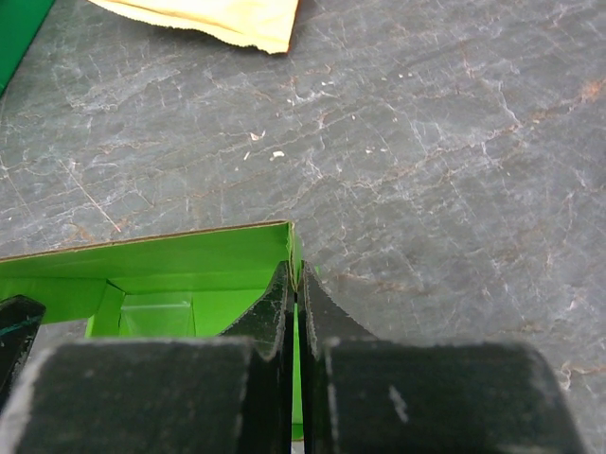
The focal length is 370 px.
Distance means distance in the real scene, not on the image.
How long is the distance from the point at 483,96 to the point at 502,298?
152 millimetres

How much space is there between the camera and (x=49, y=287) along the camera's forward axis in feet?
0.560

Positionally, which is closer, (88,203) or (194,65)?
(88,203)

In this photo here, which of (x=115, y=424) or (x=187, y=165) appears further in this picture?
(x=187, y=165)

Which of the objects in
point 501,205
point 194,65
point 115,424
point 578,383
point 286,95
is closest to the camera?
point 115,424

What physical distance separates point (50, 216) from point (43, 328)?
0.083 m

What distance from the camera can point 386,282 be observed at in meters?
0.219

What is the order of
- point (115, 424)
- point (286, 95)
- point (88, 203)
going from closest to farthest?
1. point (115, 424)
2. point (88, 203)
3. point (286, 95)

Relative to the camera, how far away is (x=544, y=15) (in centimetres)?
30.2

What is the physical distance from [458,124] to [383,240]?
4.23 inches

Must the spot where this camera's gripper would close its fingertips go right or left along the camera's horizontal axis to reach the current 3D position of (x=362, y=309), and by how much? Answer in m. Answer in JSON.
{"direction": "right", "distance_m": 0.037}

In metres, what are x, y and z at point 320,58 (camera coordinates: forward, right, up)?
(0.306, 0.016, 0.141)

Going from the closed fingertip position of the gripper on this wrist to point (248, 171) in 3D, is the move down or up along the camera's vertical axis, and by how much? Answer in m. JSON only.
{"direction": "up", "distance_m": 0.058}

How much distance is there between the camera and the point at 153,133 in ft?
0.946

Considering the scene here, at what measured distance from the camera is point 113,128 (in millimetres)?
296

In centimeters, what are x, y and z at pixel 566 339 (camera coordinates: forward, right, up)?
(19.5, 14.2, -6.0)

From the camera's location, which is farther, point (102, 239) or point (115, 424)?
point (102, 239)

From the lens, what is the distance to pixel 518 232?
0.224m

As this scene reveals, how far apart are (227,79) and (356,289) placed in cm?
20.4

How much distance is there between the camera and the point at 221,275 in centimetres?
20.5

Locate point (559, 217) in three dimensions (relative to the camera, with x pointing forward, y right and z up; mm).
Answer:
(225, 158, 6)

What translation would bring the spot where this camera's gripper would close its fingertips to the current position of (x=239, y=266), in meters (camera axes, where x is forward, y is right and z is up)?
(0.043, -0.030, -0.002)

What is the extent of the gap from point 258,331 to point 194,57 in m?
0.307

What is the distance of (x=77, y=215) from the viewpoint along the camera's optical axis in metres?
0.263

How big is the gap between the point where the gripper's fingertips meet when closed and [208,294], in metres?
0.092

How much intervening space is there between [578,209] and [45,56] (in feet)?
1.489

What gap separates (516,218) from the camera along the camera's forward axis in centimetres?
22.7
